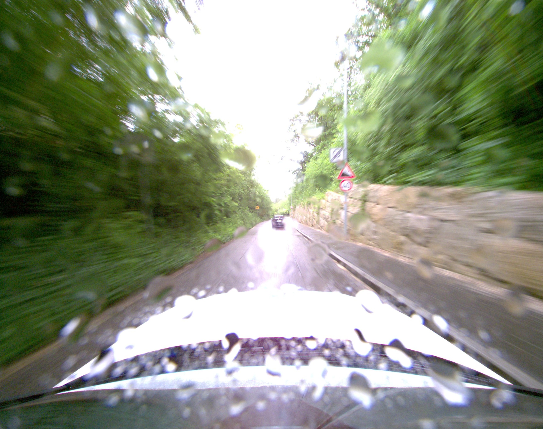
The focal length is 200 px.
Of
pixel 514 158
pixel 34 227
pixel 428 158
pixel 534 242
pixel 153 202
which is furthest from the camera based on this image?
pixel 153 202

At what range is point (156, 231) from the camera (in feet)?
20.2

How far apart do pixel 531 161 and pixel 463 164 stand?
3.60 feet

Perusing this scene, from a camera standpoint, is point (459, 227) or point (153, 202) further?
point (153, 202)

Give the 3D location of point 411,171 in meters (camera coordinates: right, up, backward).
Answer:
(4.26, 1.30, -6.34)

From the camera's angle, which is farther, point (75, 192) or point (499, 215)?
point (75, 192)

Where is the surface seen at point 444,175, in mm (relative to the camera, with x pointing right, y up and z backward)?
(4277, 940, -5149)

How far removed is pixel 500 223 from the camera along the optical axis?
10.8ft

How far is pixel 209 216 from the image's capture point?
11.8 meters

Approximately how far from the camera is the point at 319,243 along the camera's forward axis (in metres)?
9.71

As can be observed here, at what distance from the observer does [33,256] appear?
107 inches

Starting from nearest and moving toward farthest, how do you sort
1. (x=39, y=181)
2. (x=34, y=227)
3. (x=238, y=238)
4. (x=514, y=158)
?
(x=34, y=227), (x=39, y=181), (x=514, y=158), (x=238, y=238)

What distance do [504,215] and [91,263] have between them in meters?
6.80

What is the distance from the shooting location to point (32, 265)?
8.85ft

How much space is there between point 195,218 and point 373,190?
830 centimetres

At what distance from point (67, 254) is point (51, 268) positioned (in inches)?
15.5

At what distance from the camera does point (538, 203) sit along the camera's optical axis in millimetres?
2904

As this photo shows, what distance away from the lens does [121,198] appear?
6325 millimetres

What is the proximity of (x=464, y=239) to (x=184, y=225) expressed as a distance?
29.8ft

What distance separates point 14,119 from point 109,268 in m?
2.46

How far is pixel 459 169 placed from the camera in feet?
17.3

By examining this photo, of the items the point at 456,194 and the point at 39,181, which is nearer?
the point at 39,181

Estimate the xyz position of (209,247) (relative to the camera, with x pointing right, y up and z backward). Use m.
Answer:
(-2.87, -1.48, -8.89)
